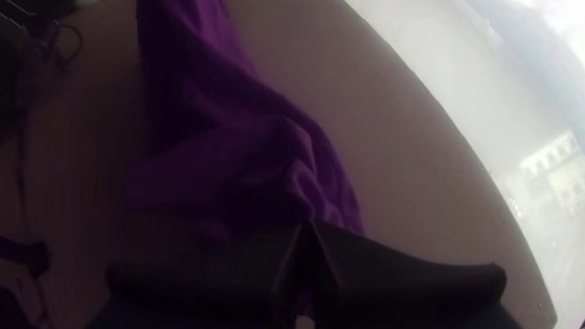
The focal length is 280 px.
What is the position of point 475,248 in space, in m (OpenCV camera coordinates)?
(0.290, 0.139, 0.364)

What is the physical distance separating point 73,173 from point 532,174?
0.87m

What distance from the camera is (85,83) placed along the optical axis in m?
0.40

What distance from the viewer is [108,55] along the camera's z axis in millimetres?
432

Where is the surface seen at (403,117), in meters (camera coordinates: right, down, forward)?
(0.193, -0.082, 0.453)

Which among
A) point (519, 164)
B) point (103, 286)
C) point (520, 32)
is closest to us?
point (103, 286)

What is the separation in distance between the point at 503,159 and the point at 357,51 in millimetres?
417

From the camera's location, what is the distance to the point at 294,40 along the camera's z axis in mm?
498

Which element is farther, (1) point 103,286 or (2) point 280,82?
(2) point 280,82

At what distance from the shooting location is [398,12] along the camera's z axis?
611 mm

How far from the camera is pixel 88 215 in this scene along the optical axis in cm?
30.9

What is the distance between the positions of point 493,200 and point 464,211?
0.09 m

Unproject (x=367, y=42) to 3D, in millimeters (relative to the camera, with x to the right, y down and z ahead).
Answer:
(154, -255, 529)

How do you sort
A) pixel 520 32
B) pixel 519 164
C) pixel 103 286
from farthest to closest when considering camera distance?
1. pixel 519 164
2. pixel 520 32
3. pixel 103 286

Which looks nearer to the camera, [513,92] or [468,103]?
[513,92]

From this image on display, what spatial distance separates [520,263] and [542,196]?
0.20m

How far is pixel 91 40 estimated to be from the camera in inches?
17.57

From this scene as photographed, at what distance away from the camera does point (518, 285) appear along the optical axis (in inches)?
13.37

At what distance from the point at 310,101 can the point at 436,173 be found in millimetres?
239

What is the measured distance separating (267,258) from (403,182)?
38.0cm

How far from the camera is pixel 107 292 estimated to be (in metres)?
0.27

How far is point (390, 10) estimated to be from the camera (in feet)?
2.06

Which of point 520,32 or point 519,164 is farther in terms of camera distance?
point 519,164
